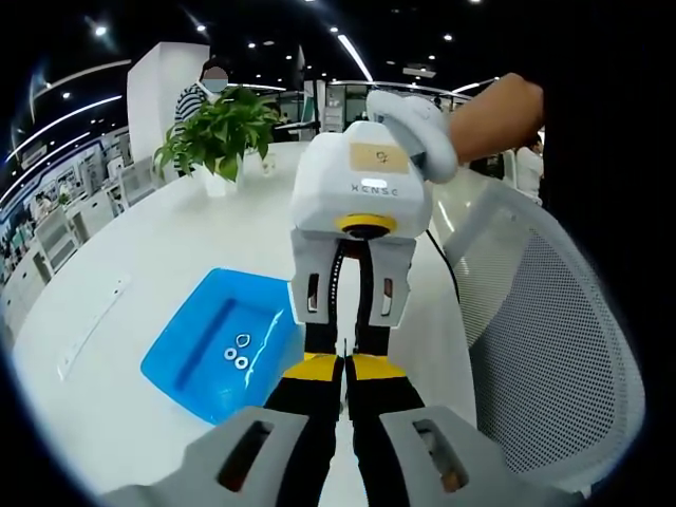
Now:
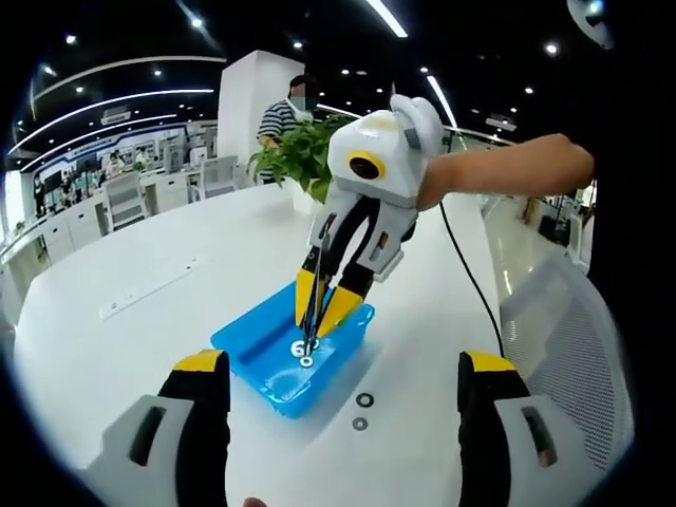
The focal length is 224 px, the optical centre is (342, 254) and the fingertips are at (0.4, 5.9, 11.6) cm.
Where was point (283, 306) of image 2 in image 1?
[201, 309]
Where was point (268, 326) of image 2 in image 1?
[195, 335]
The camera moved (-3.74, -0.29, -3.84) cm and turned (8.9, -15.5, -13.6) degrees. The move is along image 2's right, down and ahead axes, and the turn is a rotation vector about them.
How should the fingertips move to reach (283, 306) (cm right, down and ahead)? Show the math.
Match in image 1: (201, 309)
Lens distortion: too large to triangulate
Depth by eye ~ 29.7 cm
Right of the camera ~ -8.1 cm
Down from the camera ~ 7.3 cm
Offset = (right, down, depth) - fingertips = (-8.1, 7.3, 29.7) - (0.4, 5.9, 11.6) = (-8.5, 1.4, 18.1) cm
Between the fingers? no
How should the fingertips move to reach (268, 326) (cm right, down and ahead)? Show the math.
Match in image 1: (195, 335)
Lens distortion: too large to triangulate
Depth by eye ~ 27.8 cm
Right of the camera ~ -9.9 cm
Down from the camera ~ 9.7 cm
Offset = (right, down, depth) - fingertips = (-9.9, 9.7, 27.8) - (0.4, 5.9, 11.6) = (-10.3, 3.8, 16.2) cm
Between the fingers? no
